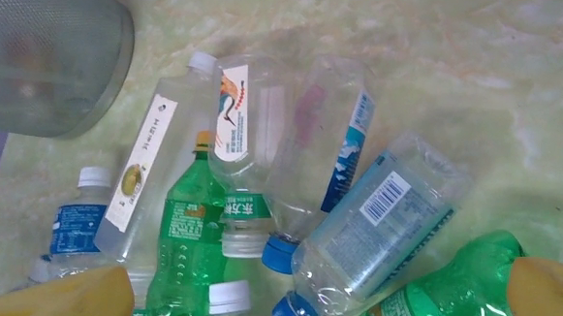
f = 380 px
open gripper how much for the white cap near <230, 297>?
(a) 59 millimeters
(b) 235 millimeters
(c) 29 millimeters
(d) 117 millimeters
c
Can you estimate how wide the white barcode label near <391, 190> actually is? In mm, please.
14 millimeters
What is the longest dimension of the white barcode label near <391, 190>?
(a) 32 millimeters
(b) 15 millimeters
a
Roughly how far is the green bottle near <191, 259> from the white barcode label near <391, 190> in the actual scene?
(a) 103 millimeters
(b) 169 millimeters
b
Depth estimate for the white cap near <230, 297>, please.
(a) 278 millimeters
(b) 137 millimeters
a
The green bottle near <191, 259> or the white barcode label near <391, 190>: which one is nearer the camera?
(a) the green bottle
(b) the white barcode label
b
